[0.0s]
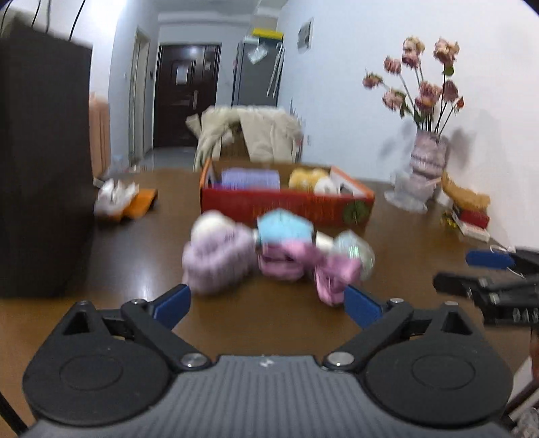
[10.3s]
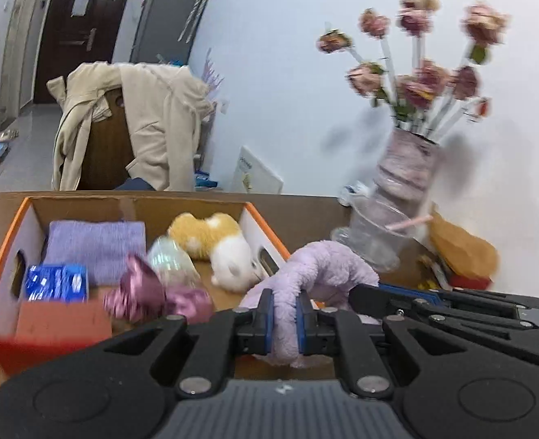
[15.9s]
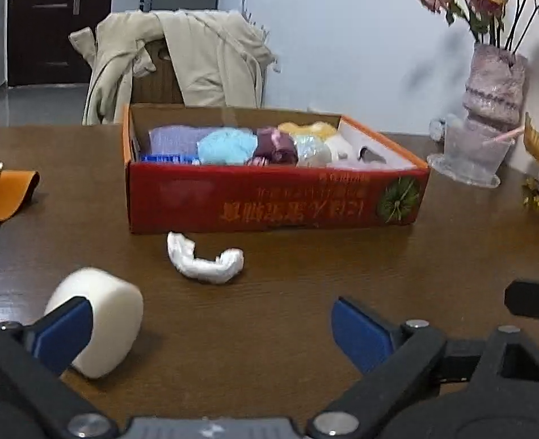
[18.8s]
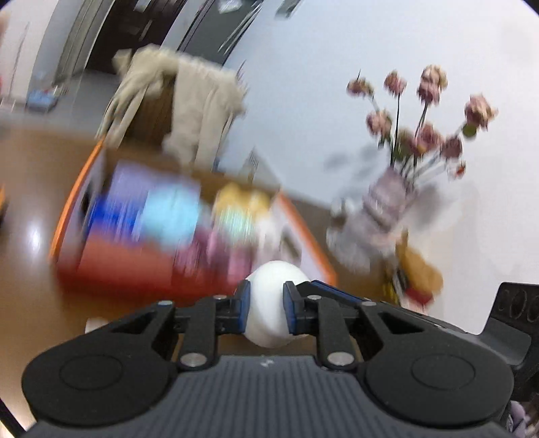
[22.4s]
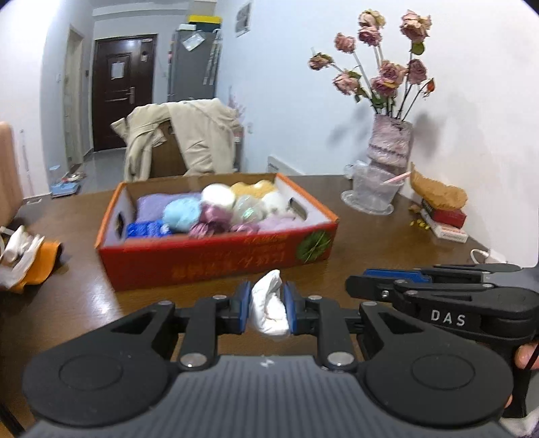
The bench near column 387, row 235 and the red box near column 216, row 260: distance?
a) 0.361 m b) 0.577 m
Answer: a)
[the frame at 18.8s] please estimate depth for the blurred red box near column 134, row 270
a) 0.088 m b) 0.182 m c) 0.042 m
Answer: b)
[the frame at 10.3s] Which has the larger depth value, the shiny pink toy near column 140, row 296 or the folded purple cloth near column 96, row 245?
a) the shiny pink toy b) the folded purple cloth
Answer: b)
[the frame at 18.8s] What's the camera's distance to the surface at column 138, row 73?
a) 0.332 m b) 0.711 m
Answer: b)
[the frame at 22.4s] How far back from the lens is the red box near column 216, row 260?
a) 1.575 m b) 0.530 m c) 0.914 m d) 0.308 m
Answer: d)
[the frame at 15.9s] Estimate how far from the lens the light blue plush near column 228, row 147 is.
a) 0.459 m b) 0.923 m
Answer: a)
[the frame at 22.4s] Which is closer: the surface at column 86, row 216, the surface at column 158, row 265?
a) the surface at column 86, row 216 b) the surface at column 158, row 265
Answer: b)
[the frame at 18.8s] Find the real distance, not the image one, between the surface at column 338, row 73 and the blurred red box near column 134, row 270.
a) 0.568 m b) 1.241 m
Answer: b)
